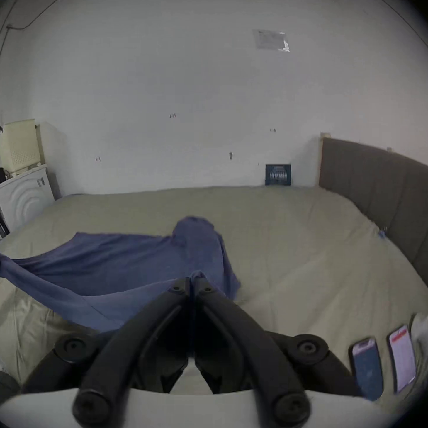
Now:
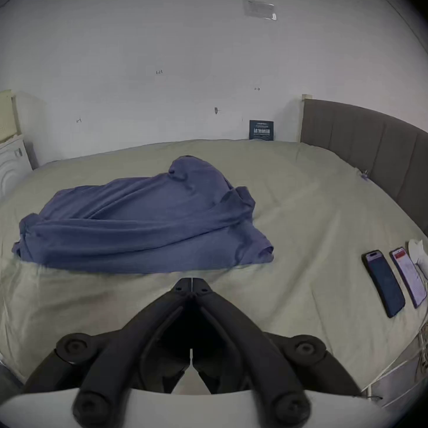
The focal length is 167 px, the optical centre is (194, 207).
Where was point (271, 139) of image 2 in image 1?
[288, 183]
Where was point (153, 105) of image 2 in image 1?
[168, 150]
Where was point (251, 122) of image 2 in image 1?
[267, 166]
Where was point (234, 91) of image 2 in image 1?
[250, 135]
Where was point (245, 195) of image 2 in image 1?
[232, 282]
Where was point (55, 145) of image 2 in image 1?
[76, 178]
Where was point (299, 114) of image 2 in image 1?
[317, 154]
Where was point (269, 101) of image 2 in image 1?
[286, 143]
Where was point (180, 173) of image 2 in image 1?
[181, 239]
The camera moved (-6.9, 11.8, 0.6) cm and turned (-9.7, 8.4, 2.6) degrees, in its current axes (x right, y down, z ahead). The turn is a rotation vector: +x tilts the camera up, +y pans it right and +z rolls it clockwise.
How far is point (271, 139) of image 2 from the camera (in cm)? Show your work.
Same point in image 1: (288, 183)
Lens distortion: too large to triangulate
Depth ≈ 102.0 cm
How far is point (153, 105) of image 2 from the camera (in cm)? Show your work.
Same point in image 1: (168, 150)
Lens distortion: too large to triangulate
Depth ≈ 91.0 cm
